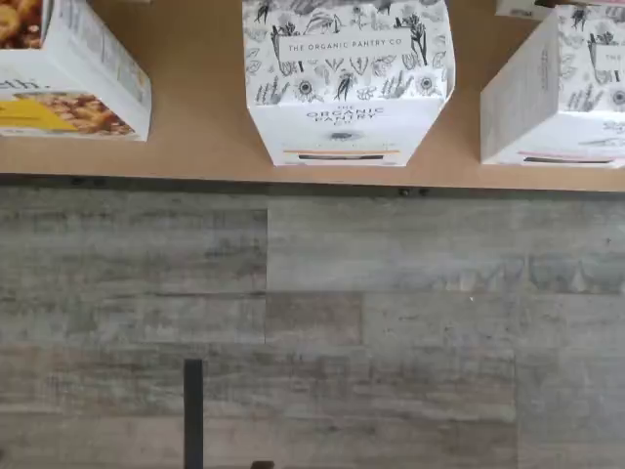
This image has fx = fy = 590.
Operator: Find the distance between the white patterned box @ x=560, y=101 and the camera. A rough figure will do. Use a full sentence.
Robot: The depth of the white patterned box @ x=560, y=101 is 35 centimeters.
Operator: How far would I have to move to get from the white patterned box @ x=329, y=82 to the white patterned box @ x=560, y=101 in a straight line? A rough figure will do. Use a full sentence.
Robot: From the white patterned box @ x=329, y=82 to the white patterned box @ x=560, y=101 it is 14 centimeters.
